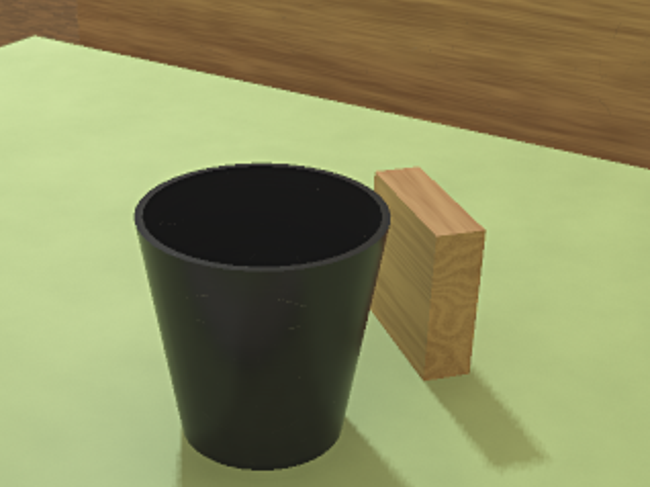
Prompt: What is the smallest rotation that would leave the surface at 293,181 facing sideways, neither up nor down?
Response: Approx. 9°.

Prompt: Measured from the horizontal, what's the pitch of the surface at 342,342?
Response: Approx. 81°.

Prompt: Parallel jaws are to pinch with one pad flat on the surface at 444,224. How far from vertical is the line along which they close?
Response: Approx. 1°.

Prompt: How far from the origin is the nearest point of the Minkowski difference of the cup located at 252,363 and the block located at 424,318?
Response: Approx. 31 mm.

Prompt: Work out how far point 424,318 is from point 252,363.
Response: Approx. 103 mm.

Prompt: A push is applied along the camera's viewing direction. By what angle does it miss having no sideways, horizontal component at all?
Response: Approx. 64°.

